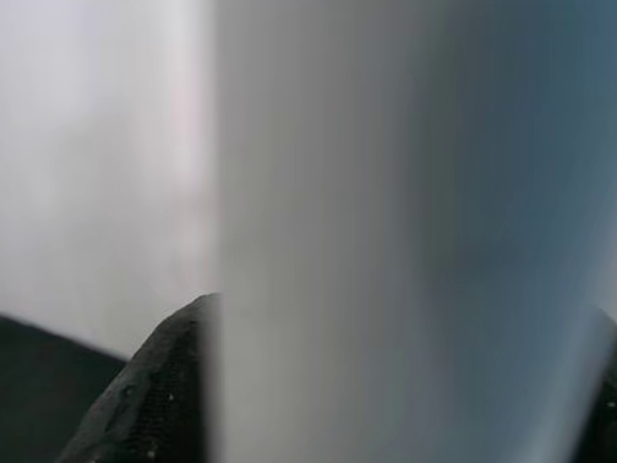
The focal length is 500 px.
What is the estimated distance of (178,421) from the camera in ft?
0.224

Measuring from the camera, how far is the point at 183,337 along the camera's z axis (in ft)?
0.267

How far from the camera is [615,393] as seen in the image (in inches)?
2.59

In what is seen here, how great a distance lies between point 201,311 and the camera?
92mm

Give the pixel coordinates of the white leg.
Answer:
[402, 251]

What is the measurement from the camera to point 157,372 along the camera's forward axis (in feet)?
0.241

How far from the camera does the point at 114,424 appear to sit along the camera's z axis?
65 mm
